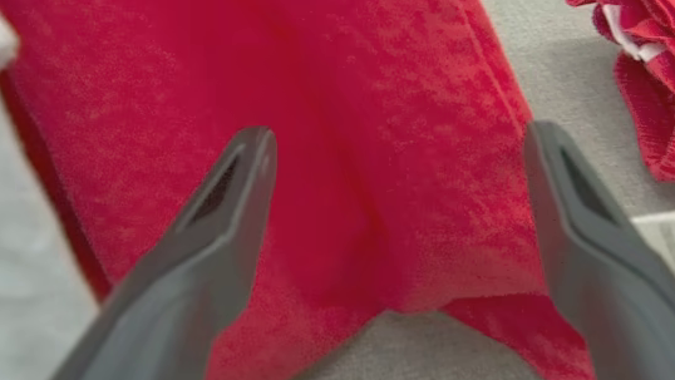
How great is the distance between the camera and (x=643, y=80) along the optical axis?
0.271 meters

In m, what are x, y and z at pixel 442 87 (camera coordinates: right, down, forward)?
(0.026, -0.025, 0.150)

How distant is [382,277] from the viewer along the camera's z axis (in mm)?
197

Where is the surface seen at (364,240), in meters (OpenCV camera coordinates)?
(0.008, 0.015, 0.191)

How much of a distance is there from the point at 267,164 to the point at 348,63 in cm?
5.8

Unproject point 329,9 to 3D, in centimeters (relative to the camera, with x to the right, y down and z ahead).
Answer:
(-0.2, -4.3, 14.6)

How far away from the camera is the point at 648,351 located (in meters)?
0.069

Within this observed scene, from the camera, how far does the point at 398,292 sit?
0.626 ft

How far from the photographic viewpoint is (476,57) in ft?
0.477

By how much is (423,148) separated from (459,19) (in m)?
0.034

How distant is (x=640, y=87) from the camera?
271 mm

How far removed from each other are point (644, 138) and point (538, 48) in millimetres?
87

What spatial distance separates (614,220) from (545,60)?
243 millimetres

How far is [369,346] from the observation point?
8.06 inches

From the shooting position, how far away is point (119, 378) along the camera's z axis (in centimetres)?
6.9

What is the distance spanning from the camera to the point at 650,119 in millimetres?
256
